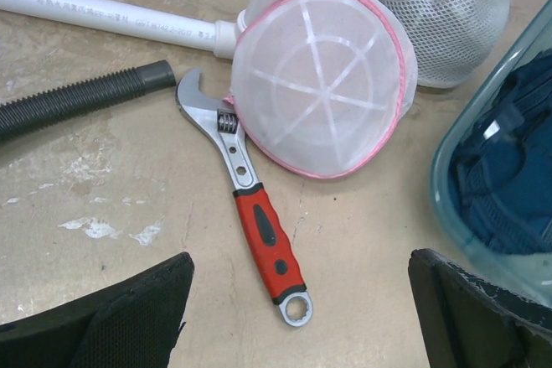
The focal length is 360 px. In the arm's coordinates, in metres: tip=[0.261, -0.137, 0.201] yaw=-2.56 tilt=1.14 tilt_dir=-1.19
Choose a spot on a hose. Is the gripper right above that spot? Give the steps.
Hose: pixel (34, 112)
Going straight down, the gripper lands at: (228, 277)
Offset right in the picture: about -0.154 m
Offset up in the picture: about 0.114 m
Picture right, in the arm's axes = (cos(yaw), sin(yaw)) = (cos(-2.56), sin(-2.56)) = (-0.836, -0.549)
Picture up, in the arm's axes = (-sin(yaw), cos(yaw)) = (0.549, -0.836)
Move = offset right * picture right + offset up * picture up = -0.154 * (-0.836, -0.549) + 0.114 * (0.549, -0.836) = (0.191, -0.011) m
Goal = tip + move = (0.261, -0.137) + (0.191, -0.011) = (0.452, -0.148) m
Distance to move = sqrt(0.191^2 + (-0.011)^2) = 0.191 m
Lined up (within 0.02 m)? 0.191 >= 0.02, so no
